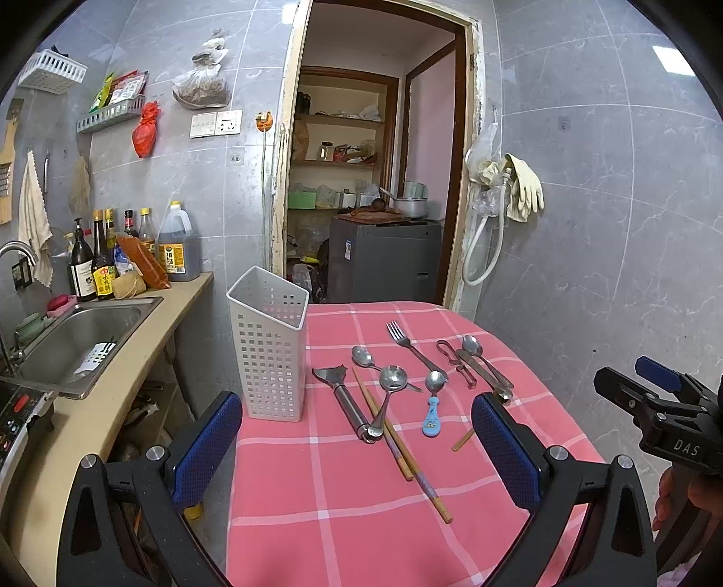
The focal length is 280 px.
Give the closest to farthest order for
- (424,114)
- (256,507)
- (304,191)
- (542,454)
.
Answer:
1. (542,454)
2. (256,507)
3. (424,114)
4. (304,191)

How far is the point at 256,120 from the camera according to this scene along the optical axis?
2.220ft

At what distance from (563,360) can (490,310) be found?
1.357 feet

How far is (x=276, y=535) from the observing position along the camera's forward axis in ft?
0.589

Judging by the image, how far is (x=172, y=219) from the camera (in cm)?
67.6

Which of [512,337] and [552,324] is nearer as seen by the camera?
[552,324]

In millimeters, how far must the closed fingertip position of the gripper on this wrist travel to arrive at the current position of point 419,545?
182

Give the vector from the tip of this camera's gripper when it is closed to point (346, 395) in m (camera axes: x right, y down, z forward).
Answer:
(-0.015, 0.076, 0.238)

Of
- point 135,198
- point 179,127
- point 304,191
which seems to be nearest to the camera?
point 179,127

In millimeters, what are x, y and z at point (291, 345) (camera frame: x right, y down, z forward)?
(-67, 31, 280)

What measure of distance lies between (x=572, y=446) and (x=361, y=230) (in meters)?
1.202

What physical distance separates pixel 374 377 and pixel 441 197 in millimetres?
1333

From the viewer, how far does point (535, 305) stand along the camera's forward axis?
828mm

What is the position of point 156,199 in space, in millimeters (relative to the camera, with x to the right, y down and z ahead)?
(-665, -380, 685)

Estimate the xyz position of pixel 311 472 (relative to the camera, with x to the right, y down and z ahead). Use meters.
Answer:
(-0.048, 0.165, 0.254)

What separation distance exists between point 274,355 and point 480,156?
3.357 ft

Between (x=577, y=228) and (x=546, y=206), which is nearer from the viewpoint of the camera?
(x=577, y=228)

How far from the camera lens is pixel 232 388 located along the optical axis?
3.411 feet

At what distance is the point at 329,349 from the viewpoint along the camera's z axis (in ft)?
1.626

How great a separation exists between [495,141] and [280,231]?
892 millimetres

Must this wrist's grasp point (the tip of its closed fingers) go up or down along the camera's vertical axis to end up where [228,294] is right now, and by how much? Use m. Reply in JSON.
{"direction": "up", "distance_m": 0.055}

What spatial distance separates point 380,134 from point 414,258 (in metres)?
1.265

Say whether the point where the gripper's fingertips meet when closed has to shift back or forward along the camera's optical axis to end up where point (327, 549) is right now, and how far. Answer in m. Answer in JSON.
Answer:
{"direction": "forward", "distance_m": 0.042}

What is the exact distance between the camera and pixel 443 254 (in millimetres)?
1170

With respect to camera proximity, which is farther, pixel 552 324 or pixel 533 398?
pixel 552 324

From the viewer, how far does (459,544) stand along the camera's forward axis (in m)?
0.175

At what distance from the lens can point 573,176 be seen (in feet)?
1.921
